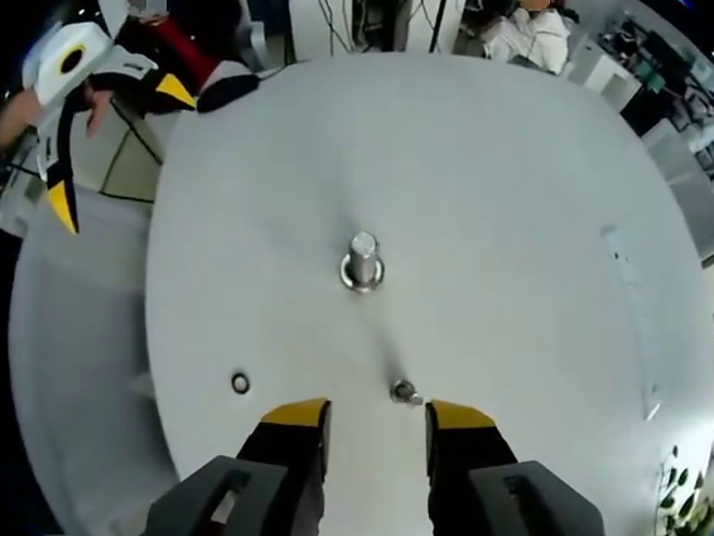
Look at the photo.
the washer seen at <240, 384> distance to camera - 7.8in
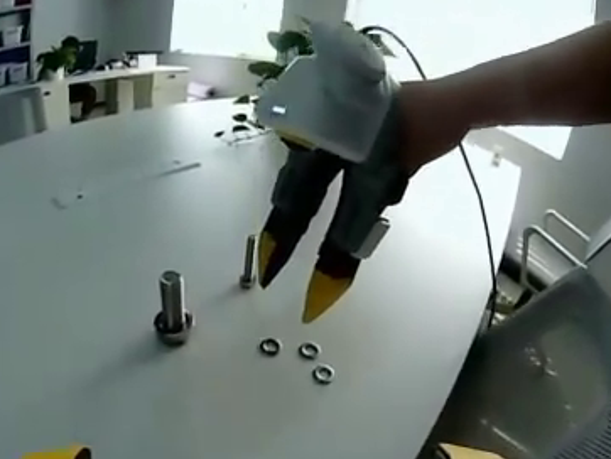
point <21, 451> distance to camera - 6.1in
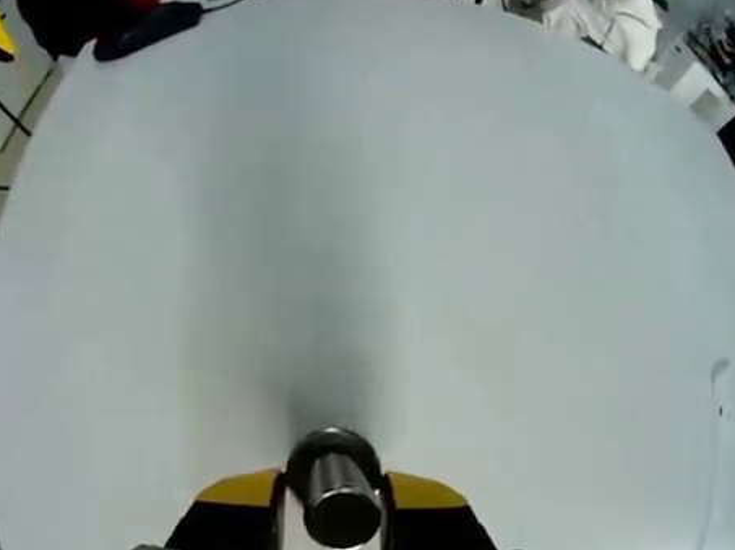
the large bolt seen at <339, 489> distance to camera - 2.8in
